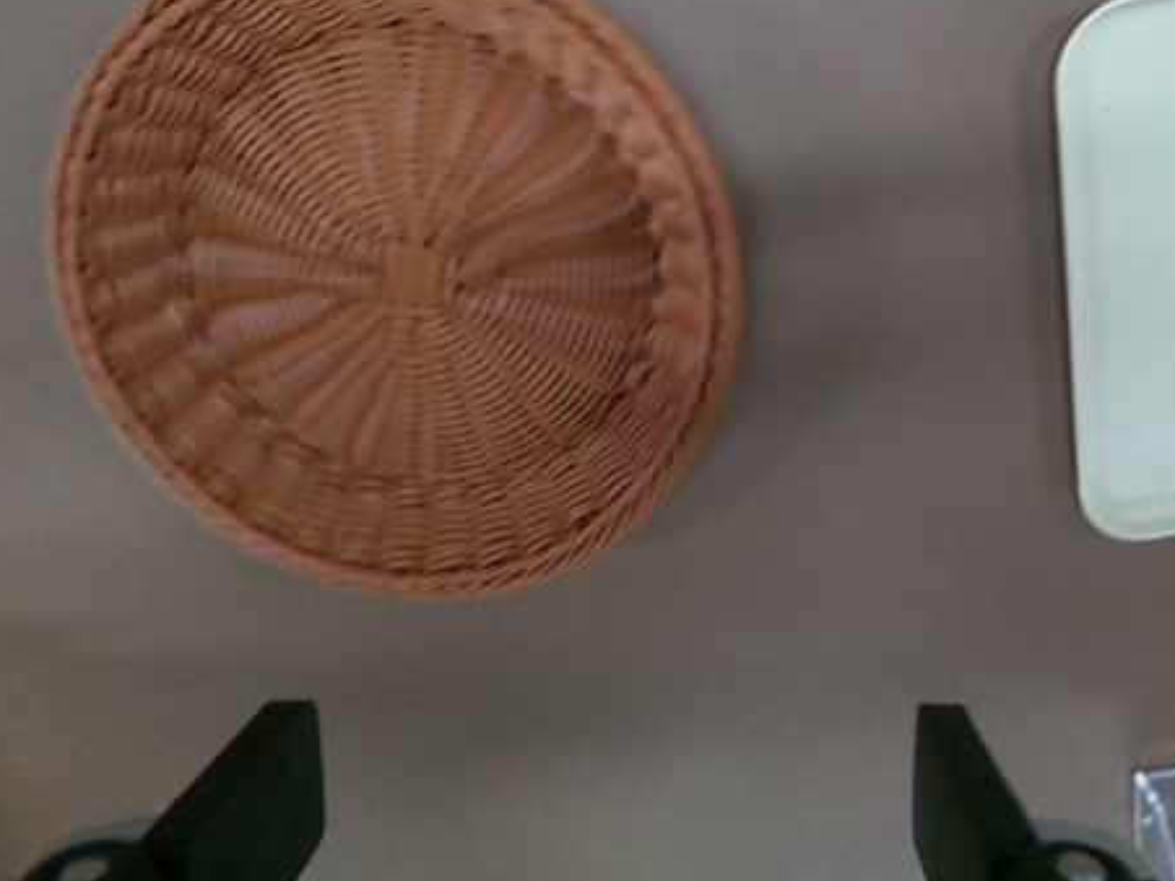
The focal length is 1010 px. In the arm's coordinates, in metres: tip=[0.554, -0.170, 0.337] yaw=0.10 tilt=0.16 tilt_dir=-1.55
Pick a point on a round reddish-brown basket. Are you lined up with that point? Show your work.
Round reddish-brown basket: at (396, 263)
Spot straight below the gripper: (677, 295)
Offset right in the image ≈ -0.132 m
Offset up in the image ≈ 0.011 m
Image right, in the arm's axes = (cos(yaw), sin(yaw)) = (cos(0.10), sin(0.10)) = (0.995, 0.100)
Image up, in the arm's axes = (-sin(yaw), cos(yaw)) = (-0.100, 0.995)
Move = offset right · image right + offset up · image up = -0.132 · (0.995, 0.100) + 0.011 · (-0.100, 0.995) = (-0.132, -0.002) m
New position = tip + move = (0.554, -0.170) + (-0.132, -0.002) = (0.422, -0.172) m
Distance to move = √((-0.132)² + (-0.002)²) = 0.132 m
Lined up (within 0.02 m)? 0.132 ≥ 0.02, so no
